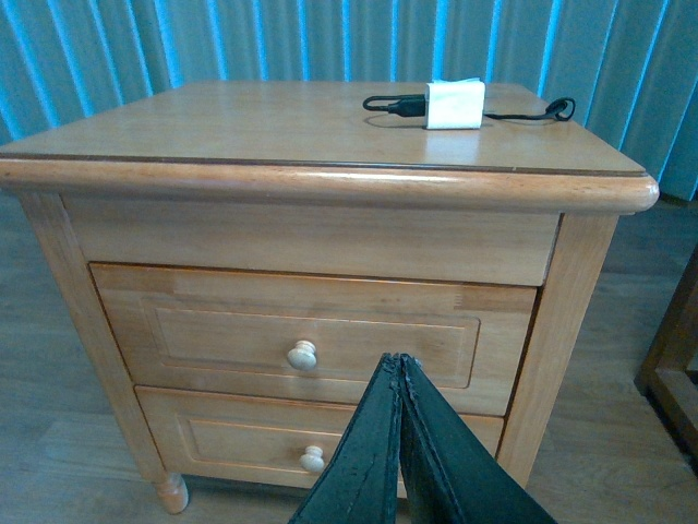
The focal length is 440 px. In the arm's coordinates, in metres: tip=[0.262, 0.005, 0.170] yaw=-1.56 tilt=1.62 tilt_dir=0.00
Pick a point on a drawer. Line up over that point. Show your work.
Drawer: at (311, 333)
Going straight down, the gripper lands: below the picture
Offset right in the picture ≈ -0.046 m
Offset up in the picture ≈ 0.230 m
Picture right, in the arm's axes = (cos(yaw), sin(yaw)) = (cos(-1.56), sin(-1.56)) = (0.011, -1.000)
Picture up, in the arm's axes = (-sin(yaw), cos(yaw)) = (1.000, 0.011)
Move = offset right · picture right + offset up · picture up = -0.046 · (0.011, -1.000) + 0.230 · (1.000, 0.011) = (0.229, 0.049) m
New position = tip + move = (0.262, 0.005) + (0.229, 0.049) = (0.491, 0.054) m
Distance to move = √(0.229² + 0.049²) = 0.234 m
Lined up already (within 0.02 m)? 0.234 ≥ 0.02, so no
